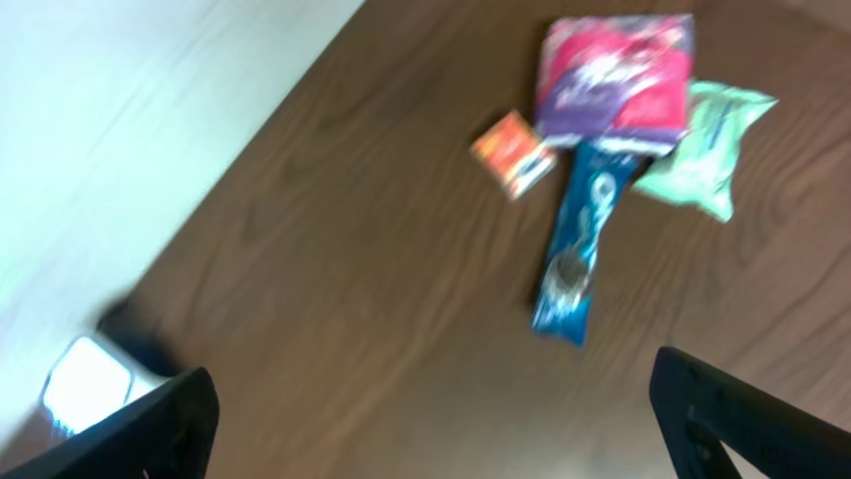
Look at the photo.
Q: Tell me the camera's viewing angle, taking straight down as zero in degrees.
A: 18
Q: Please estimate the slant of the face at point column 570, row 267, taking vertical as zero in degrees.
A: 65
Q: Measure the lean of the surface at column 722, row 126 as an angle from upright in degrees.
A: 82
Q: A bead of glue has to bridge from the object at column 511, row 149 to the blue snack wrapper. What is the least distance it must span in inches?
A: 0.7
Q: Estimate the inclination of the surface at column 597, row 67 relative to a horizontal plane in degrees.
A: 4
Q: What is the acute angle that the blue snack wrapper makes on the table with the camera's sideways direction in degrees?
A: 70
